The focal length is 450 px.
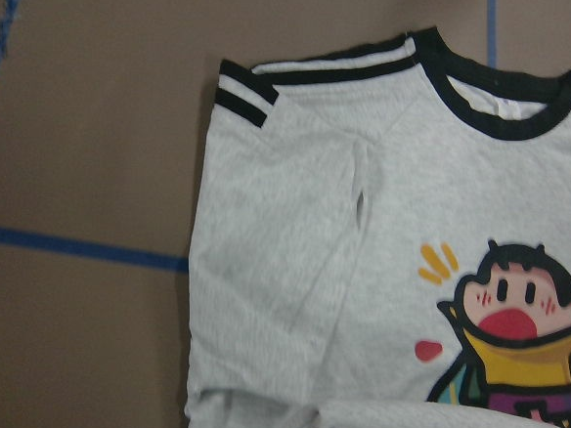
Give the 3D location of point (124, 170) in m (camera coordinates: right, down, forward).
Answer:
(-0.112, -0.030, 0.317)

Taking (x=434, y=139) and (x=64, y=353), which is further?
(x=434, y=139)

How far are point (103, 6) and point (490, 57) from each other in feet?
1.110

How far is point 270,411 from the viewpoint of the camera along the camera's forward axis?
294 millimetres

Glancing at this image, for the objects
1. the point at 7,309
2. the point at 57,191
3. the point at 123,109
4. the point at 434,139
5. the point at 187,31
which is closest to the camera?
the point at 7,309

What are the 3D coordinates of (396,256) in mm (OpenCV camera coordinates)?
(86, 33, 350)

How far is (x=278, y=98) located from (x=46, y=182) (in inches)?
6.89

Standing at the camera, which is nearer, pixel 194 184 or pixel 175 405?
pixel 175 405

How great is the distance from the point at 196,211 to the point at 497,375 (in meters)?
0.262

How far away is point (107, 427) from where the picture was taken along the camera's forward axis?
0.913ft

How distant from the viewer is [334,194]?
343 millimetres

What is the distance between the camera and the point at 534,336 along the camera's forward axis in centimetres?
36.7

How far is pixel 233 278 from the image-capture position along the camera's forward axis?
0.312 m

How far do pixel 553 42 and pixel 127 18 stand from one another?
0.402 meters

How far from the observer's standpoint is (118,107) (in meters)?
0.326

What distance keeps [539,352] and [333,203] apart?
208 millimetres

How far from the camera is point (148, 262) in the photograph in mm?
306

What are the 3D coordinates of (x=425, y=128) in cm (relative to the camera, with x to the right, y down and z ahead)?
(11.8, -7.2, 38.3)

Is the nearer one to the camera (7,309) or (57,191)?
(7,309)

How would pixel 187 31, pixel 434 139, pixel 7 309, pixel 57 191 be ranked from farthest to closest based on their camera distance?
pixel 434 139, pixel 187 31, pixel 57 191, pixel 7 309

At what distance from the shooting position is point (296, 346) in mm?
309

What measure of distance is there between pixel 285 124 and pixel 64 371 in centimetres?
22.6

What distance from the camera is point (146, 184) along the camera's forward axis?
31.8 centimetres
